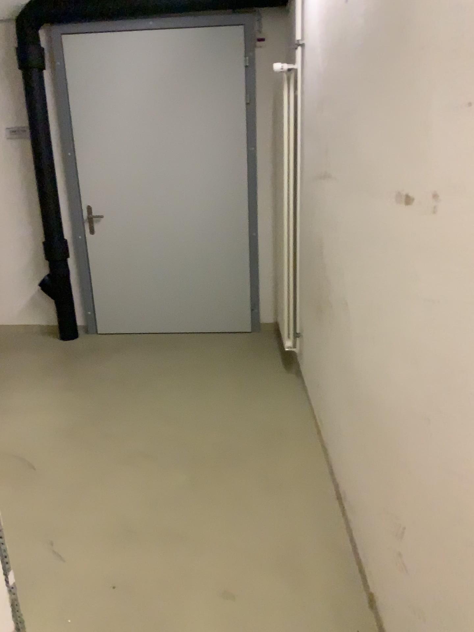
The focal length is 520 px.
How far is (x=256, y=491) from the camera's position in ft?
7.70

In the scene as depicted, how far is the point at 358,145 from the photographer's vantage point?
5.74ft

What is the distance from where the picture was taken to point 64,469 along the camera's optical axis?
2.56m

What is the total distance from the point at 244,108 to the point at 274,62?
1.28ft

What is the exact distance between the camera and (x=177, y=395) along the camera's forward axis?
333 centimetres

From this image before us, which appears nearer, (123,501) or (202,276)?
(123,501)

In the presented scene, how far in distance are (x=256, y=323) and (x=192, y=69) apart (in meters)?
2.05

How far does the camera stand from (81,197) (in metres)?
4.18

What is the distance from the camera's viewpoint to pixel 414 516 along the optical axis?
1.27m

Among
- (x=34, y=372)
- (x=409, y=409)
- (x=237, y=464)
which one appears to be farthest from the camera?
(x=34, y=372)

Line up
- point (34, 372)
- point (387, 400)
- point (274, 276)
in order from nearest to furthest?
1. point (387, 400)
2. point (34, 372)
3. point (274, 276)

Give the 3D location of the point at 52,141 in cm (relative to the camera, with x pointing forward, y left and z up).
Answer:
(402, 143, 131)

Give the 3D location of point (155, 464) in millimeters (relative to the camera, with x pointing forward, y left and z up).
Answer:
(2578, 400, -772)

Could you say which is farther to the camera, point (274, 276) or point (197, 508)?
point (274, 276)

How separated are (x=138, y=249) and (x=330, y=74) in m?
2.49

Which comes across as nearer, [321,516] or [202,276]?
[321,516]

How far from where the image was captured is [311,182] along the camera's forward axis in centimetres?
268

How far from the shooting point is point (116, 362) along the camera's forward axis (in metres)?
3.89

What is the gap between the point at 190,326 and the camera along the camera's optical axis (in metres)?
4.41

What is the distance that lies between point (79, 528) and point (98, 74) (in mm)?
3212

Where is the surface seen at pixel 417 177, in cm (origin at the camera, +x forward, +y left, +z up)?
(117, -41, 30)

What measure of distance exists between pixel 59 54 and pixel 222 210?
1.65 metres

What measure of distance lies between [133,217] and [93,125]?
0.75 meters
